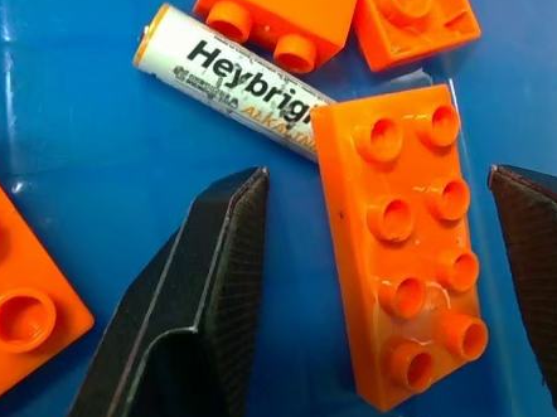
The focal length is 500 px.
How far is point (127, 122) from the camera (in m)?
0.100
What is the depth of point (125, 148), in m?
0.098
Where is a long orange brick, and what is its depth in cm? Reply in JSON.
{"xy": [405, 247], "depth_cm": 10.0}
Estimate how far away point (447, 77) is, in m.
0.136
